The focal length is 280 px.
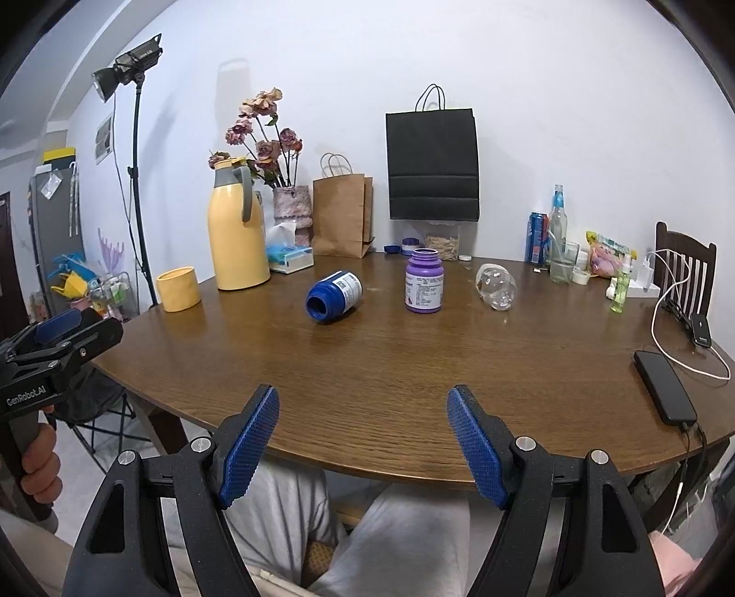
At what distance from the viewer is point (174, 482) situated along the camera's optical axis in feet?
0.171

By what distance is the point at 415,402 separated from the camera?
26.7 centimetres

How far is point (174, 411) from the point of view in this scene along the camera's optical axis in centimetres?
25.3

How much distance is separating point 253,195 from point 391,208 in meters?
0.380

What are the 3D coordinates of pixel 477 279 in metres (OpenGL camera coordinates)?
(0.218, 0.061, -0.506)

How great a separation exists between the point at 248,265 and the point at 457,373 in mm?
508

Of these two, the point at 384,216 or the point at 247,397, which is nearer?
the point at 247,397

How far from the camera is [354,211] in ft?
2.701

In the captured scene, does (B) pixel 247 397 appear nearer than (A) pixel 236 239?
Yes

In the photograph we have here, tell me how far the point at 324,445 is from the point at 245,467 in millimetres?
161

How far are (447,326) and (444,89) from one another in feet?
2.501

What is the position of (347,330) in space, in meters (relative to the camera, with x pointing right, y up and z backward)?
(-0.023, -0.028, -0.416)

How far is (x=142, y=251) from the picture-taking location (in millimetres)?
830

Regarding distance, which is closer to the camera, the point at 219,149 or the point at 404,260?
the point at 404,260

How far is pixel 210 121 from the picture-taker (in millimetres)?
887

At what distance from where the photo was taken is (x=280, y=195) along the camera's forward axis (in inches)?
32.62

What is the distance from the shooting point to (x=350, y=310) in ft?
1.593

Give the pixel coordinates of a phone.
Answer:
[664, 386]
